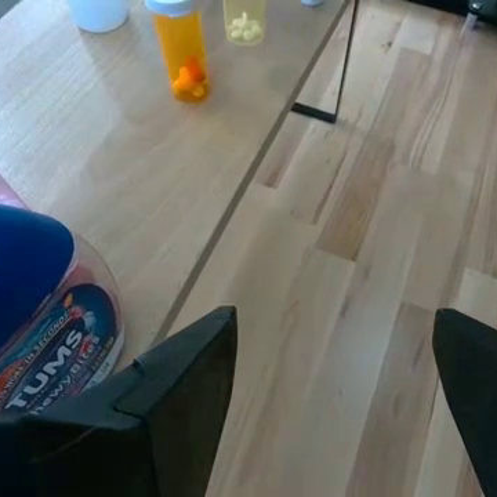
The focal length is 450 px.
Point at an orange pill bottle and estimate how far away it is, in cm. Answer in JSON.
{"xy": [195, 78], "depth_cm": 25.0}
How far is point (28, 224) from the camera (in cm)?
12.6
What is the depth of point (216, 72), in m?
0.271
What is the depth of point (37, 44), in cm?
27.5
